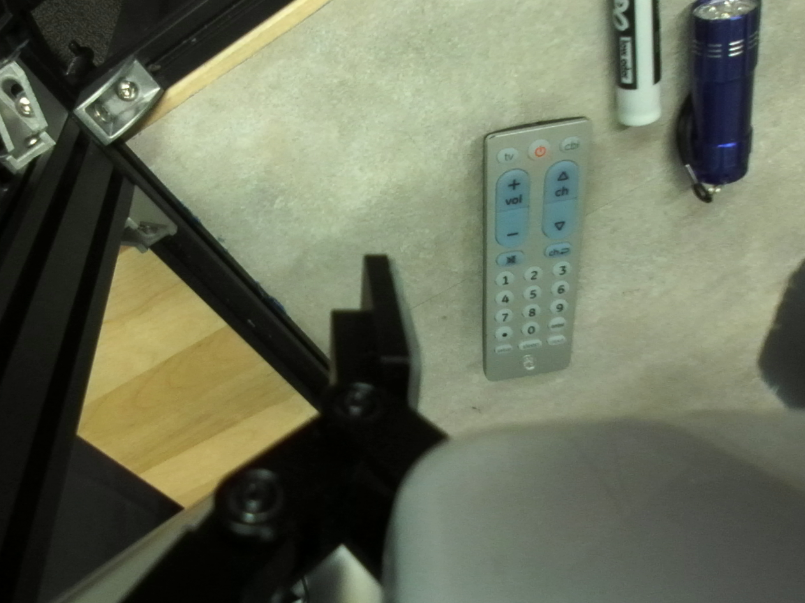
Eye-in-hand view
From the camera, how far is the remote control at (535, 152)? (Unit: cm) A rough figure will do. 31 cm
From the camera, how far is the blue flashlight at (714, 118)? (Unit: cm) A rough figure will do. 31 cm
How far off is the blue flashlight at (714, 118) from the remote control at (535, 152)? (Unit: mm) 81 mm
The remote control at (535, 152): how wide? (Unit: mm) 47 mm
